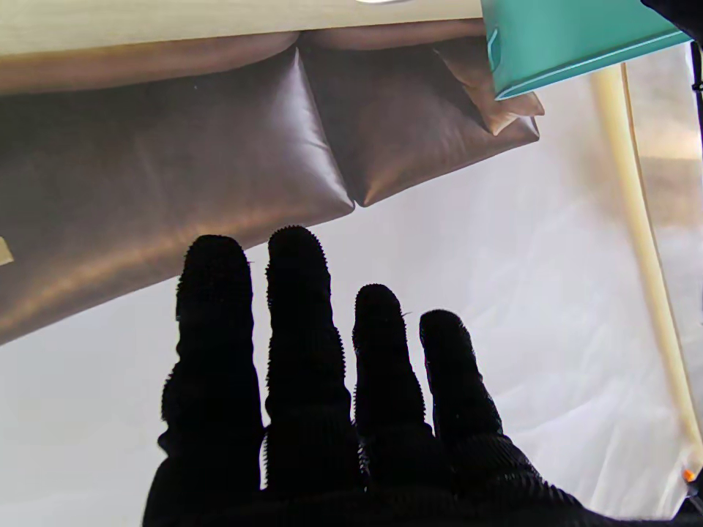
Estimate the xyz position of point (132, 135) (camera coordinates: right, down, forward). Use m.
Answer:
(-0.205, -0.121, 0.390)

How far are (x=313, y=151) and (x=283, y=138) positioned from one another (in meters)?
0.038

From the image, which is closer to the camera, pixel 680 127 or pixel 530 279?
pixel 530 279

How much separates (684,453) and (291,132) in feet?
3.596

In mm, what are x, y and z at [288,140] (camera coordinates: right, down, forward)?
(-70, -140, 462)

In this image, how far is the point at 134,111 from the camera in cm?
39.0

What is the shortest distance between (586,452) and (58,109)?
2.935ft

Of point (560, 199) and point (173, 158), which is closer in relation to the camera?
point (173, 158)

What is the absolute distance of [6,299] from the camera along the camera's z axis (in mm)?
346

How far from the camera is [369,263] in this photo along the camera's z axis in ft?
1.667

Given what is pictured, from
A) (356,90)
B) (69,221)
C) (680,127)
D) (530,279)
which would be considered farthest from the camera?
(680,127)

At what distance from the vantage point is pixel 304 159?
0.470 metres

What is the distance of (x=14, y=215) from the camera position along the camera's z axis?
13.73 inches

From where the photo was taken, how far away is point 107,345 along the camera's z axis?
1.231 feet

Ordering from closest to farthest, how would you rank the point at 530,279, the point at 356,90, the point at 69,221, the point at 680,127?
1. the point at 69,221
2. the point at 356,90
3. the point at 530,279
4. the point at 680,127

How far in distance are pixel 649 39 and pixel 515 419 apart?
0.542 m

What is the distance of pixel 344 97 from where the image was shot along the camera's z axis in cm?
49.2

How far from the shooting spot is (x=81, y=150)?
36.9 centimetres

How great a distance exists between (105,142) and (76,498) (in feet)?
1.021

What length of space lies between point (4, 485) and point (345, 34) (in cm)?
54.8

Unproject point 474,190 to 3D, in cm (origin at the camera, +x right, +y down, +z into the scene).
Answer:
(18.4, -10.9, 58.4)

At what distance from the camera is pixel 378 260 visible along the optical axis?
51.5 cm

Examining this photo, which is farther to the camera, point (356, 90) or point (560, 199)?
point (560, 199)
